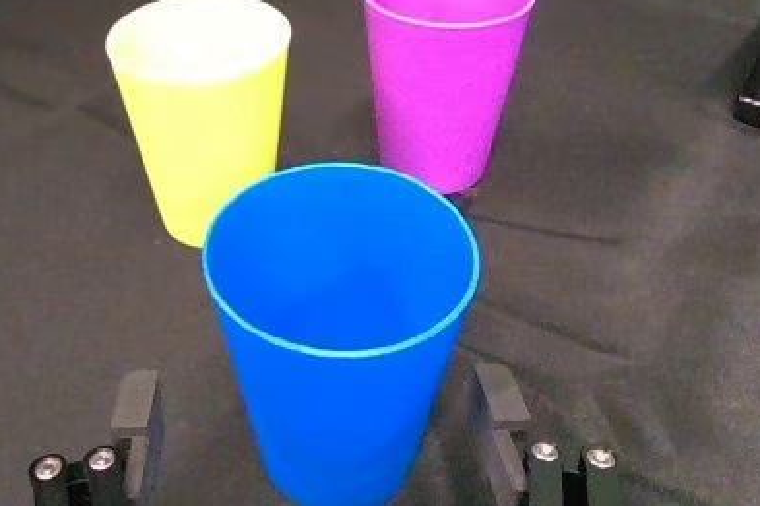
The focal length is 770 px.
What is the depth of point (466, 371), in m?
0.246
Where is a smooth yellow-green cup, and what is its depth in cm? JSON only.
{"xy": [196, 59], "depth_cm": 29.5}
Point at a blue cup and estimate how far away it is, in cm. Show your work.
Pixel: (340, 266)
Edges: (311, 166), (406, 471)
Apparent span = √((406 − 311)² + (471 − 166)²) = 319 px
True span ≈ 8.5 cm
Distance = focal length × true span ÷ apparent span = 770 × 8.5 ÷ 319 = 20.5 cm
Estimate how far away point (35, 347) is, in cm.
26.1
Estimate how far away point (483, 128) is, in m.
0.296
